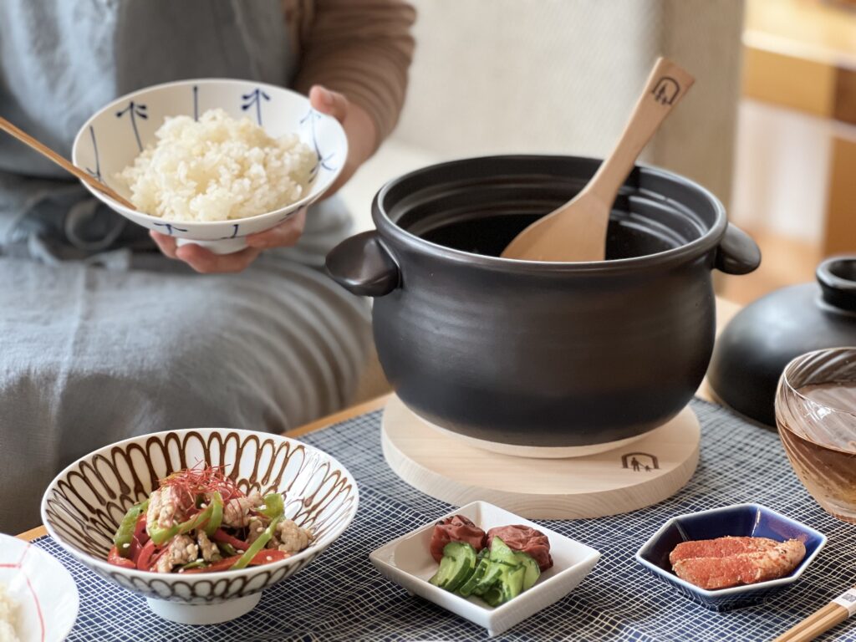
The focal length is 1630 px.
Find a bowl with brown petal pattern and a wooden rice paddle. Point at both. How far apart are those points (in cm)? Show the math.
Bowl with brown petal pattern: pixel (167, 454), depth ≈ 90.9 cm
Wooden rice paddle: pixel (603, 188), depth ≈ 101.0 cm
Offset in the image plane ≈ 29.9 cm
Depth offset = 101.0 - 90.9 = 10.1 cm
Total distance = √(offset in the image plane² + depth offset²) = √(29.9² + 10.1²) = 31.6 cm
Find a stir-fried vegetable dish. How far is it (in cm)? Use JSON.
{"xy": [205, 527], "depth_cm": 83.2}
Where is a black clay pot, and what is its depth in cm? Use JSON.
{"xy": [539, 310], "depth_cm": 88.8}
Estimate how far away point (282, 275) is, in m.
1.24
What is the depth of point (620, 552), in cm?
90.7
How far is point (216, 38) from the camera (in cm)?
119.8
